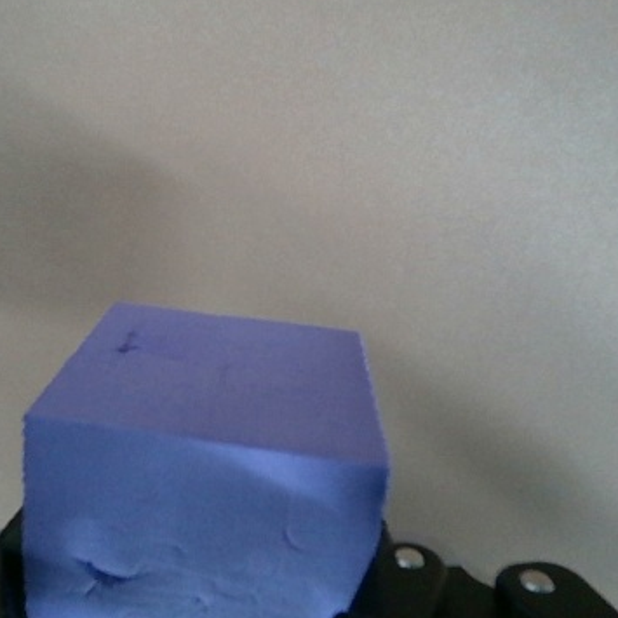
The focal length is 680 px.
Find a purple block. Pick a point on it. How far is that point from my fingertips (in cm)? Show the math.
Where the fingertips would meet: at (206, 518), depth ~ 16.4 cm
Purple block: at (206, 455), depth ~ 10.5 cm
Ahead = object depth - fingertip depth = 10.5 - 16.4 = -5.9 cm
Right of the fingertips ~ 0.4 cm
Down from the fingertips ~ -3.2 cm
Straight-line distance = sqrt(ahead**2 + right**2 + down**2) = sqrt((-5.9)**2 + 0.4**2 + (-3.2)**2) = 6.7 cm
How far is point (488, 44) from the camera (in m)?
0.244
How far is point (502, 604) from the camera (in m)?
0.105
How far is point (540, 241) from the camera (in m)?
0.268
